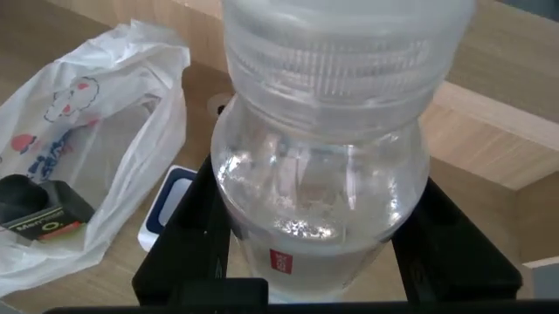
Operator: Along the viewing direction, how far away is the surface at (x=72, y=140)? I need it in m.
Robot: Estimated at 0.447 meters.
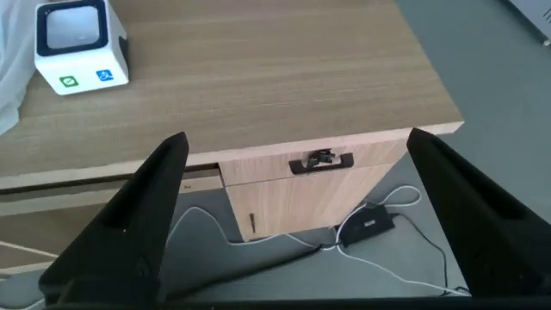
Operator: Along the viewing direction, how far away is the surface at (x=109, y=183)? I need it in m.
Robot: Estimated at 0.397 meters.
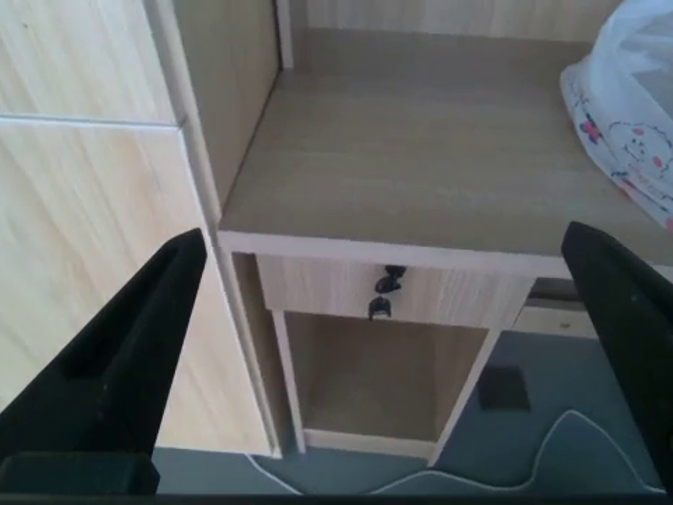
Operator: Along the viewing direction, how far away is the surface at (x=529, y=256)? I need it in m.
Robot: Estimated at 0.405 meters.
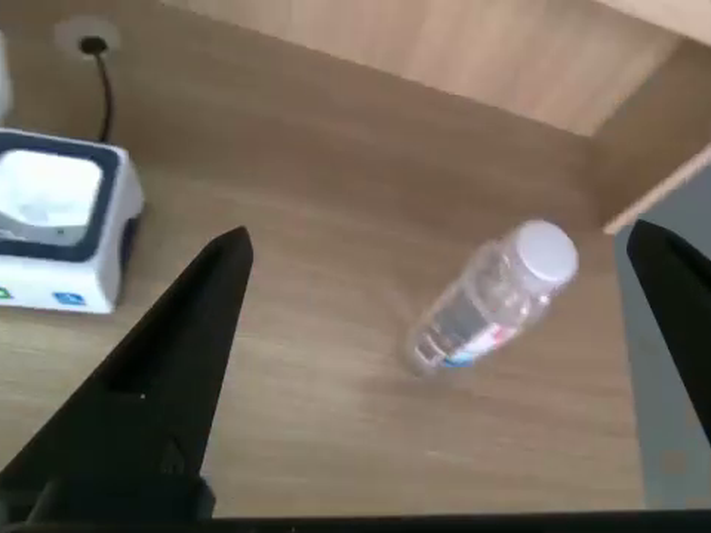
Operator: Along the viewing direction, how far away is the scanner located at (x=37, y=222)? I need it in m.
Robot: Estimated at 0.341 meters.
